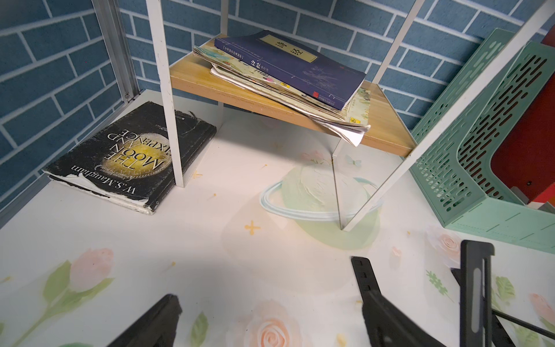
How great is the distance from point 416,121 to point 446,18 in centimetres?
21.4

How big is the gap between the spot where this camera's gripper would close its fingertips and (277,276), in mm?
177

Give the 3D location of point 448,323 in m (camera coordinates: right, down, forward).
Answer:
(0.252, 0.183, 0.275)

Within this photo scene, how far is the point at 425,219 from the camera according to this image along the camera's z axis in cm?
40.2

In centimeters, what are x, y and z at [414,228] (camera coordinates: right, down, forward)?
(28.0, 7.9, 37.8)

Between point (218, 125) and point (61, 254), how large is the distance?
0.318 meters

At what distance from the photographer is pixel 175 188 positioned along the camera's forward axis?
31.1 centimetres

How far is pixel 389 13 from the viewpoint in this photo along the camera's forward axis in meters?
0.387

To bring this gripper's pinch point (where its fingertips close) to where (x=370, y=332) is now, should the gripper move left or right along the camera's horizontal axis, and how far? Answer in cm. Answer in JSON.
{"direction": "right", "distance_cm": 4.3}

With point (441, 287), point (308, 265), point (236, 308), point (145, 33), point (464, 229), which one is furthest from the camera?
point (145, 33)

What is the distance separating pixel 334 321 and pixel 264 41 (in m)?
0.374

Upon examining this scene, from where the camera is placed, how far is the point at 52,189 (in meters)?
0.264

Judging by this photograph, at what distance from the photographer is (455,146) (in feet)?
1.379

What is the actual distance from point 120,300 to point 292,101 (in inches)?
10.65

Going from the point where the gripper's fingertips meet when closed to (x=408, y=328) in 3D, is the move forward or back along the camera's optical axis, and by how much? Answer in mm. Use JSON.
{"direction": "back", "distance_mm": 29}

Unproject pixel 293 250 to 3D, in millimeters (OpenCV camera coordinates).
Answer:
(32, 91, 289)

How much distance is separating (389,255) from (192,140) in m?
0.396

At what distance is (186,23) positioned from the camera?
0.419 meters

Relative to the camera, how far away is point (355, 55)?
0.434m

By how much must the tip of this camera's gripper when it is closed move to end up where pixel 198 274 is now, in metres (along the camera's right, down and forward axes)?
(-0.090, 0.053, 0.145)

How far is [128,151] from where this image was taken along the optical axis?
31.5 cm

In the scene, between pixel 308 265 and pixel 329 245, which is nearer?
pixel 308 265

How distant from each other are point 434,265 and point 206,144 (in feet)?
1.506

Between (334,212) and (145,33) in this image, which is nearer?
(334,212)

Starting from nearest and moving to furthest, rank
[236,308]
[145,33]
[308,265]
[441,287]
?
[236,308]
[308,265]
[441,287]
[145,33]

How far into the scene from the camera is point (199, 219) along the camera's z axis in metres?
0.286
